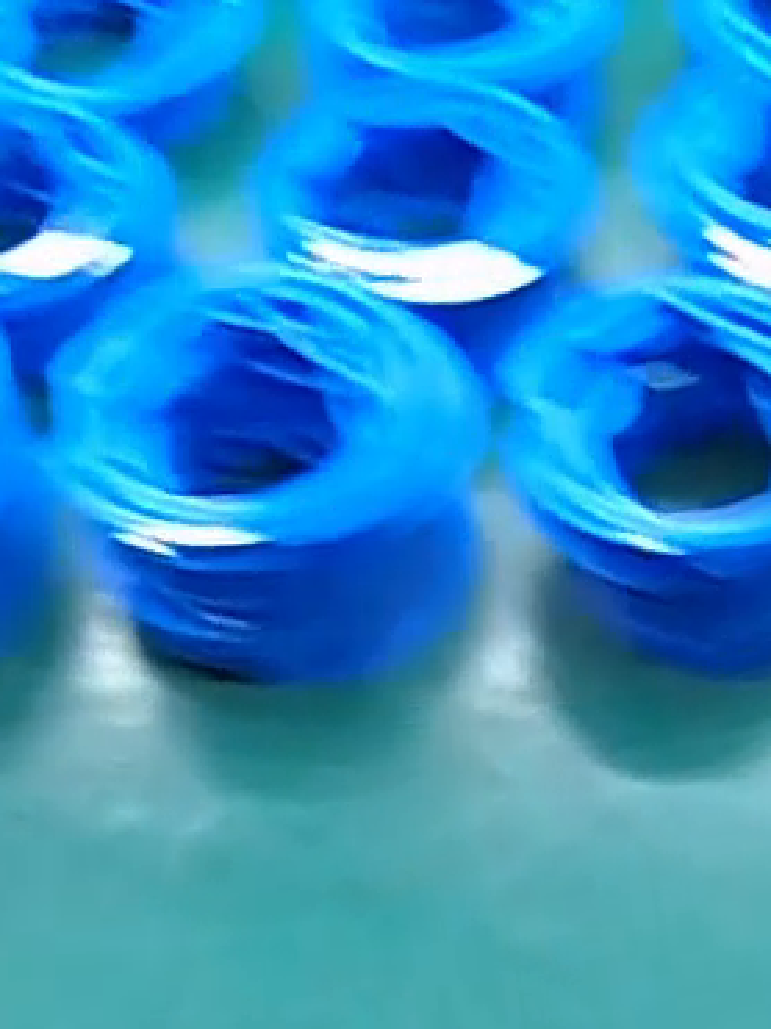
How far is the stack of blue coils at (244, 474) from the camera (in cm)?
46.6
